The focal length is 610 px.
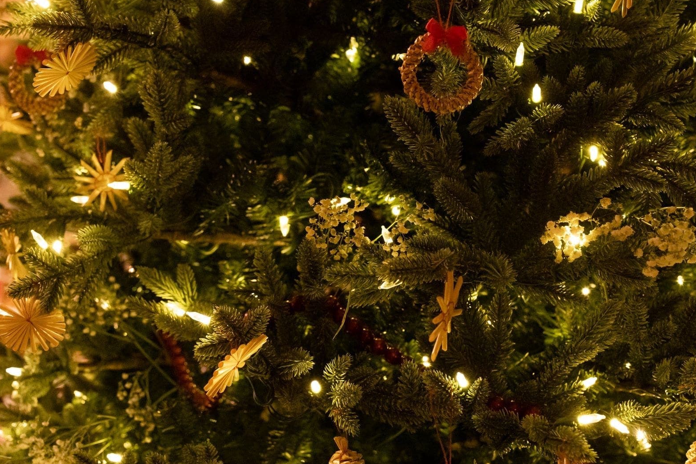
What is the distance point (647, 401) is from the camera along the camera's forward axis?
0.87m

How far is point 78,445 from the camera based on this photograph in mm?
948

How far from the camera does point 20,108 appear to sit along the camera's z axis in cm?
110

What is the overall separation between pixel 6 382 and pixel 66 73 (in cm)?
59

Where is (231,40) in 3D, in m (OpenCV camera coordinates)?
(-0.16, -0.26, 0.85)

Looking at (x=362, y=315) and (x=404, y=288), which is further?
(x=362, y=315)

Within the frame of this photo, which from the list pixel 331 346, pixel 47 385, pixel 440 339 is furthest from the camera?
pixel 47 385

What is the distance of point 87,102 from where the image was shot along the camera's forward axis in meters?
1.05

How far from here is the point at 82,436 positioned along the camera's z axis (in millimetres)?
1015

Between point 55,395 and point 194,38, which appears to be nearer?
point 194,38

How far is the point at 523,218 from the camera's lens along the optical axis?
740 mm

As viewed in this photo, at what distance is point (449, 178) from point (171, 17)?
0.42m

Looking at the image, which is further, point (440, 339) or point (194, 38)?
point (194, 38)

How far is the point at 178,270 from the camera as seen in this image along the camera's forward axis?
852 millimetres

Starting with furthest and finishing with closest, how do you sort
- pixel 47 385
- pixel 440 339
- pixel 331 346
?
pixel 47 385 → pixel 331 346 → pixel 440 339

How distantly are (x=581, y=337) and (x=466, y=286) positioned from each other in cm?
15

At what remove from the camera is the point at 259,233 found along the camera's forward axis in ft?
3.11

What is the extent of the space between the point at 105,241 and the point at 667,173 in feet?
2.32

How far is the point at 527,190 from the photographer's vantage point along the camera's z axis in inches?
29.9

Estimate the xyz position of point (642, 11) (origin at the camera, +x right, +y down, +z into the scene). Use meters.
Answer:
(0.37, -0.28, 0.79)

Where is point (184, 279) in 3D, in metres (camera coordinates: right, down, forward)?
(-0.23, 0.07, 0.86)

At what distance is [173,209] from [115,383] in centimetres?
49

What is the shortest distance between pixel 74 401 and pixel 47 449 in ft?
0.57
